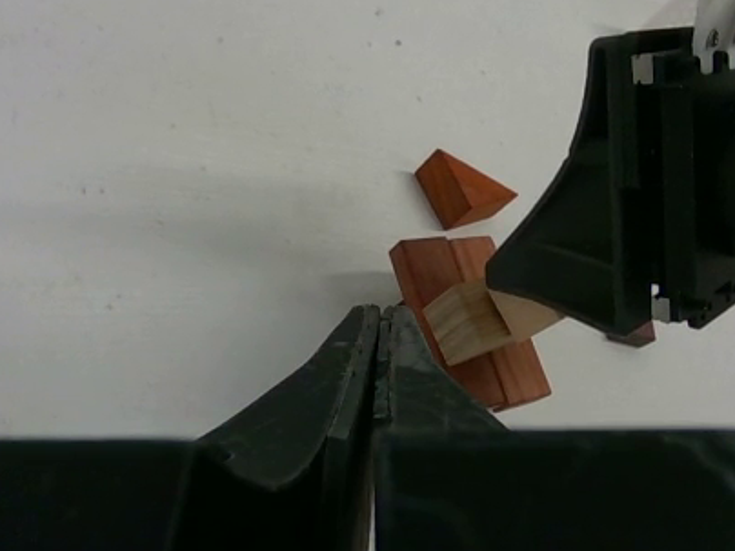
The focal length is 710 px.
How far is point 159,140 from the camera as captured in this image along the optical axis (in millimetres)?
352

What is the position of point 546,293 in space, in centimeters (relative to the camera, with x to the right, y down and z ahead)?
(6.9, 0.7, 27.0)

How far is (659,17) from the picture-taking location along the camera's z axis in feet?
1.969

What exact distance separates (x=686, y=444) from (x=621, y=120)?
200mm

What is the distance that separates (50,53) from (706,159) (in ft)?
0.981

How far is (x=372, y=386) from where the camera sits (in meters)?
0.100

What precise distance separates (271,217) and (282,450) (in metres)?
0.293

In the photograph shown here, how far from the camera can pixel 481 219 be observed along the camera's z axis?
1.398 ft

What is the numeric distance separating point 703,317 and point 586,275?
43mm

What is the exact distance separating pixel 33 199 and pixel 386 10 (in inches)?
10.70

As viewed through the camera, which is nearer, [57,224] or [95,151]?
[57,224]

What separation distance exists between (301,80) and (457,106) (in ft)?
0.372

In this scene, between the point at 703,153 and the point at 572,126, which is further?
the point at 572,126

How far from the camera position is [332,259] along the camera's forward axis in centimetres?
36.8

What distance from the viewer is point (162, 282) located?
321mm

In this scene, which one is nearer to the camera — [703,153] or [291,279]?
[703,153]

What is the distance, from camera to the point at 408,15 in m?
0.485

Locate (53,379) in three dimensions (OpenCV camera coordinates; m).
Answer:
(-0.122, 0.040, 0.284)

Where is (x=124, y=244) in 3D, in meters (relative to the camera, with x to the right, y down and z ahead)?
(-0.107, -0.014, 0.321)

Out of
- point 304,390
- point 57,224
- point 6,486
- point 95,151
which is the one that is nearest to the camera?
point 6,486

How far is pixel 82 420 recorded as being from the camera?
0.927ft

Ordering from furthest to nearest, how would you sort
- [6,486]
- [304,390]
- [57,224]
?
[57,224], [304,390], [6,486]

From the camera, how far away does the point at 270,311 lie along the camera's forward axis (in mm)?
339
